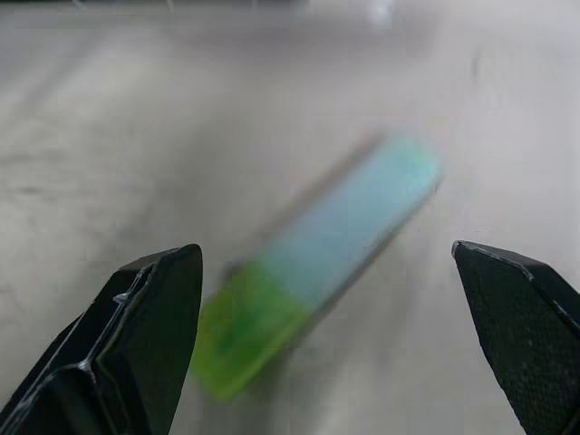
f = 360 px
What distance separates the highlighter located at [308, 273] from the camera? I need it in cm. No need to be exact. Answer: 12 centimeters.
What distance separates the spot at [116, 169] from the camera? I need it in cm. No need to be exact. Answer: 14 centimeters.
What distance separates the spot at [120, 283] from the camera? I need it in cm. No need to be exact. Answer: 7 centimeters.
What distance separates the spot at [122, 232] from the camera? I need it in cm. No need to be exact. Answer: 13 centimeters.
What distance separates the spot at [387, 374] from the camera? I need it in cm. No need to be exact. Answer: 11 centimeters.
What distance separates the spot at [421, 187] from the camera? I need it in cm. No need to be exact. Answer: 14 centimeters.
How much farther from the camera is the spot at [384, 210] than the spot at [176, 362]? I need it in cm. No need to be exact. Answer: 5 centimeters.
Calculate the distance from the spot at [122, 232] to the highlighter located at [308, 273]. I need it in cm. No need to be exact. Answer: 7 centimeters.
